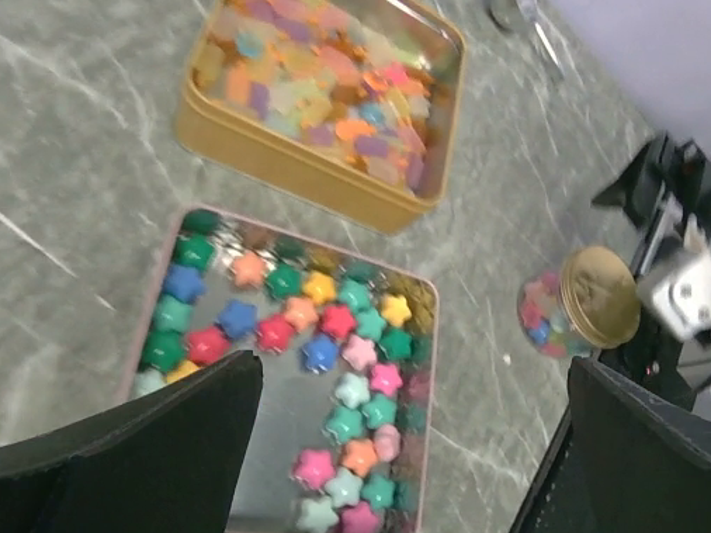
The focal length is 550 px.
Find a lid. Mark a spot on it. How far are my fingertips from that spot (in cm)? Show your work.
Where the fingertips would meet: pixel (413, 367), depth ≈ 14.9 cm
Lid: pixel (597, 290), depth ≈ 44.2 cm
Ahead = object depth - fingertip depth = 44.2 - 14.9 = 29.3 cm
Right of the fingertips ≈ 13.7 cm
Down from the fingertips ≈ -2.7 cm
Distance = √(ahead² + right² + down²) = √(29.3² + 13.7² + (-2.7)²) = 32.5 cm
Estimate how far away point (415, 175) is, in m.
0.445
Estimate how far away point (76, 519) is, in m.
0.074
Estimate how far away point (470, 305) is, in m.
0.456
